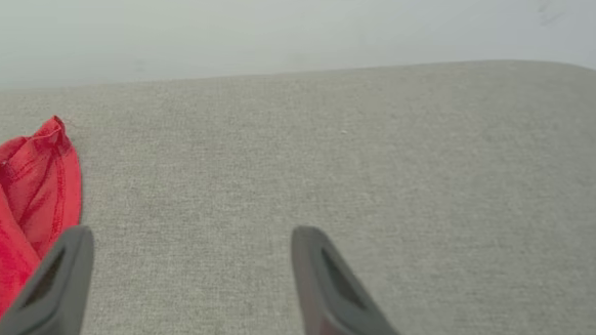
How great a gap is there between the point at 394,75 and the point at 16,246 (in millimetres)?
354

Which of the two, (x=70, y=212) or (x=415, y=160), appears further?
(x=415, y=160)

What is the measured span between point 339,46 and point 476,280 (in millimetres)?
416

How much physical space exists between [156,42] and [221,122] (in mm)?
269

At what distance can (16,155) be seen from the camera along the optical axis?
0.311 m

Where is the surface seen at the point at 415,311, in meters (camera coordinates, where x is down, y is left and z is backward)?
(0.073, -0.058, -0.265)

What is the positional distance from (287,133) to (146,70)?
1.047 ft

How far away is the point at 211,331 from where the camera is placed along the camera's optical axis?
9.57 inches

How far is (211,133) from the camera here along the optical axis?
38.4 centimetres

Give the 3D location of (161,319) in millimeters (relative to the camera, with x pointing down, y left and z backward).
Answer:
(78, 69, -246)

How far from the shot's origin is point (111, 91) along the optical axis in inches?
17.94

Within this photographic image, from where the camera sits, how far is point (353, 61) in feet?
2.161

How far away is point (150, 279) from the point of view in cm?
26.4

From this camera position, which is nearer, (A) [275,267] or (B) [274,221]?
(A) [275,267]

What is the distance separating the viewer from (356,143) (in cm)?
37.8

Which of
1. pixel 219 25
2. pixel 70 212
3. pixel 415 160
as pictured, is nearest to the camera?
pixel 70 212

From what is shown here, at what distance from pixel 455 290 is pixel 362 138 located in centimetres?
13.9

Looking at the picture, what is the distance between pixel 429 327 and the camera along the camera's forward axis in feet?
0.847

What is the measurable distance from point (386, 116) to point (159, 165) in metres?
0.179

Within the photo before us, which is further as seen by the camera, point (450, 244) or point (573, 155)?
point (573, 155)

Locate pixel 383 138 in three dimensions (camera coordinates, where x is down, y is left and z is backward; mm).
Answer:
(-20, -59, -384)

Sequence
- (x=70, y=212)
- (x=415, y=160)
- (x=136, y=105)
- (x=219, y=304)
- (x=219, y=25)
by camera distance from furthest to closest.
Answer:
(x=219, y=25) > (x=136, y=105) > (x=415, y=160) > (x=70, y=212) > (x=219, y=304)

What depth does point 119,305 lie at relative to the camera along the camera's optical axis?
0.817ft
